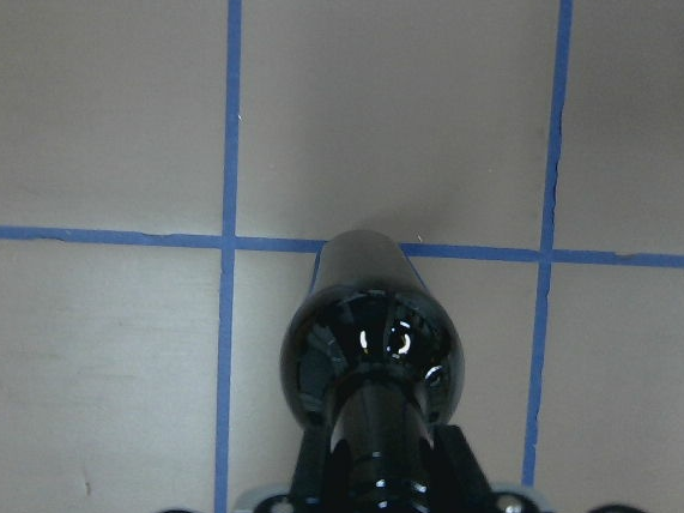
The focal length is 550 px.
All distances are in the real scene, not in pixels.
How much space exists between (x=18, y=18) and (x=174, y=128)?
135 millimetres

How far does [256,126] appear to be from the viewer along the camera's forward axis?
0.41 metres

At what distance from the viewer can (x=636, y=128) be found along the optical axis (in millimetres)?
416

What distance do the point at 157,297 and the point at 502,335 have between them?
264mm

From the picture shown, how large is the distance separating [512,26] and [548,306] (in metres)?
0.21

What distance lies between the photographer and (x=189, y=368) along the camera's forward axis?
0.42 m

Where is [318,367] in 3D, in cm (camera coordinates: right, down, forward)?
(-0.8, 3.8, 19.1)

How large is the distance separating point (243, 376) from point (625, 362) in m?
0.30

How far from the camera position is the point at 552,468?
436 millimetres

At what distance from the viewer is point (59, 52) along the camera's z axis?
15.70 inches

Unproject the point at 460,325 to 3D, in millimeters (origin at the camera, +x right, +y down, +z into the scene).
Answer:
(91, 53, 424)

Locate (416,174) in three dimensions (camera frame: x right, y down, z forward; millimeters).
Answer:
(55, -61, 414)

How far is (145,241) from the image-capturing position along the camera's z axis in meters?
0.41

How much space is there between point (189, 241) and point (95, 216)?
0.07 metres

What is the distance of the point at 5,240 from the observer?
40.9 centimetres

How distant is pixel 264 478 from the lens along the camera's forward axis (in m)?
0.43

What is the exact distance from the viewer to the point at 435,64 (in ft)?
1.34

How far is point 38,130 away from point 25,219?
0.07 metres
